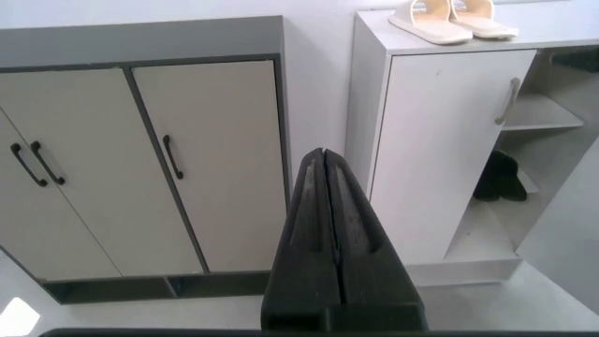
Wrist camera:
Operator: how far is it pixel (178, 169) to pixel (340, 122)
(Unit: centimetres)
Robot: 45.7
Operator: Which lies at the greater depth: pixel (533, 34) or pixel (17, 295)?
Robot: pixel (17, 295)
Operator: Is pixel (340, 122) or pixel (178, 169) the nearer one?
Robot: pixel (178, 169)
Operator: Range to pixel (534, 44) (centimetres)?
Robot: 51.0
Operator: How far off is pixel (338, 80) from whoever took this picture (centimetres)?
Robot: 79.1
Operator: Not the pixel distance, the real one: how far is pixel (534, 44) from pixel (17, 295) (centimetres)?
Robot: 146.5
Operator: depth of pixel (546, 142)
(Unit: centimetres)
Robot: 76.7
